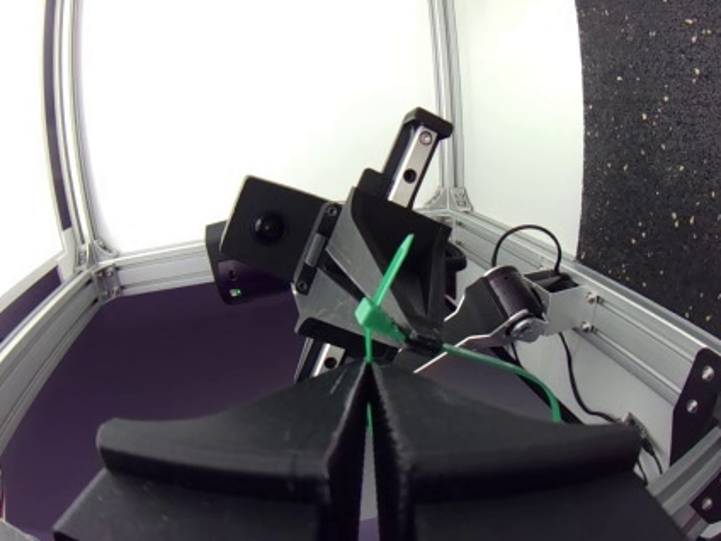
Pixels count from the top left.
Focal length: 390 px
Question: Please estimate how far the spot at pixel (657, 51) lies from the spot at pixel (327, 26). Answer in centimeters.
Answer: 57.1

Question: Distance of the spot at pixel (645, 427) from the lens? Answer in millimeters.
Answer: 350

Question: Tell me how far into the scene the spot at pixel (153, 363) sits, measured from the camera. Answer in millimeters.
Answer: 2102

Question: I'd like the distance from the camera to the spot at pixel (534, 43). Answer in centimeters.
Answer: 44.1

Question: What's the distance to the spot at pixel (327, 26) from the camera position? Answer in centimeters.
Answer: 62.3

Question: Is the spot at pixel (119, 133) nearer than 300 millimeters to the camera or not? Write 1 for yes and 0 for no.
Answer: 0

